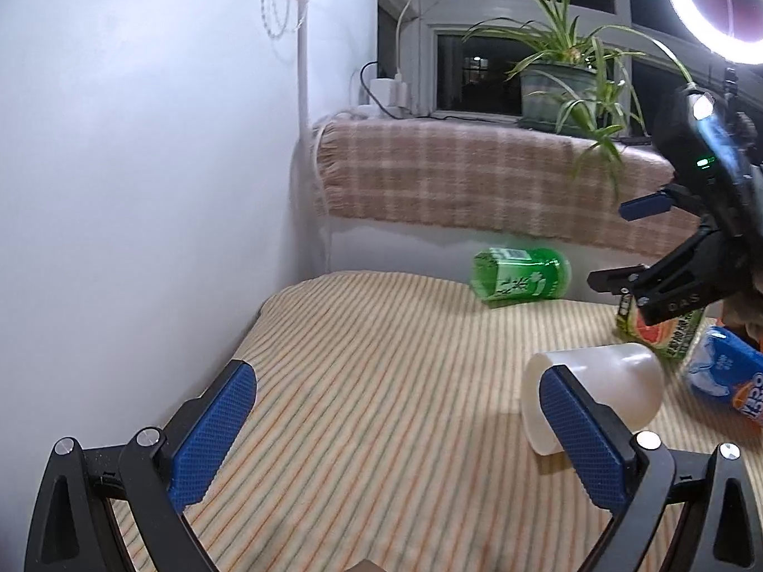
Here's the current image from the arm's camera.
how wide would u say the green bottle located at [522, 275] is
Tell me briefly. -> That'd be about 6.3cm.
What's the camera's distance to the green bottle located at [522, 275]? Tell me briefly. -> The camera is 37.3cm from the green bottle located at [522, 275].
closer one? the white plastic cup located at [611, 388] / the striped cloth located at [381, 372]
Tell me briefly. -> Looks like the white plastic cup.
